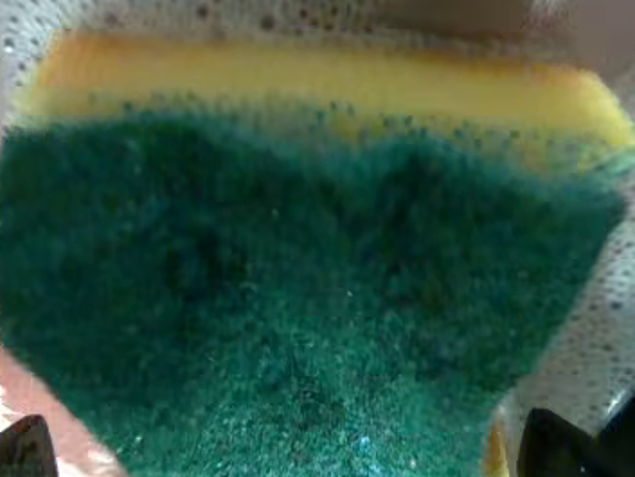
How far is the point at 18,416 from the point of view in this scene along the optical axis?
10.7 centimetres

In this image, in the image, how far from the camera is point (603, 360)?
105mm

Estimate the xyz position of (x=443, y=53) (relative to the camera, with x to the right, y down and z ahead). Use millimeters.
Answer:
(16, -24, 76)

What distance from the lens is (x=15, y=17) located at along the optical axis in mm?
71

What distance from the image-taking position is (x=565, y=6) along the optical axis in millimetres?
74

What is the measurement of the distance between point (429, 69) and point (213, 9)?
28 mm

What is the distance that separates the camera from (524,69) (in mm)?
76

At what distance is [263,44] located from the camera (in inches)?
2.89

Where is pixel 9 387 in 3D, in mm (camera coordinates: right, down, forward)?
(-56, 27, 103)

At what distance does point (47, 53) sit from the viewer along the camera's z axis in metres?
0.072

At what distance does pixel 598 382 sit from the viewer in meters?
0.108

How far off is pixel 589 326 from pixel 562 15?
5.3 centimetres

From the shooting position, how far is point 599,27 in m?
0.075

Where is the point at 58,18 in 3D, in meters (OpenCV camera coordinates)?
(-0.033, -0.028, 0.072)
